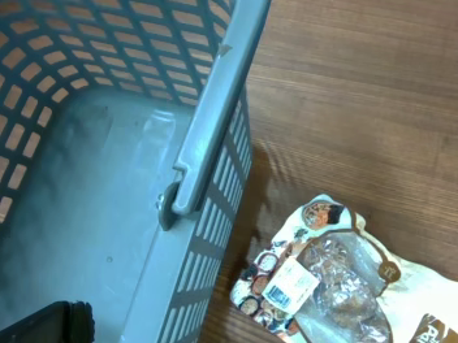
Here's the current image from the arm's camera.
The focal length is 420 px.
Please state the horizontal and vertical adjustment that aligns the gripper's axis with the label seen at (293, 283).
The sideways and vertical offset from the gripper's axis to the label seen at (293, 283) is 0.1 in right and 8.2 in down.

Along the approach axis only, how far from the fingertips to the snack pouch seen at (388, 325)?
About 8.9 in.

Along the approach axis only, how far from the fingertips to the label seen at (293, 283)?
About 10.2 in.

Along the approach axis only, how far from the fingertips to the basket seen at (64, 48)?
About 14.0 in.

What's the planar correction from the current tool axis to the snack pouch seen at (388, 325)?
Move the gripper 3.6 in right and 9.2 in down.

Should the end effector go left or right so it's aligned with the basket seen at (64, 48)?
That's left.

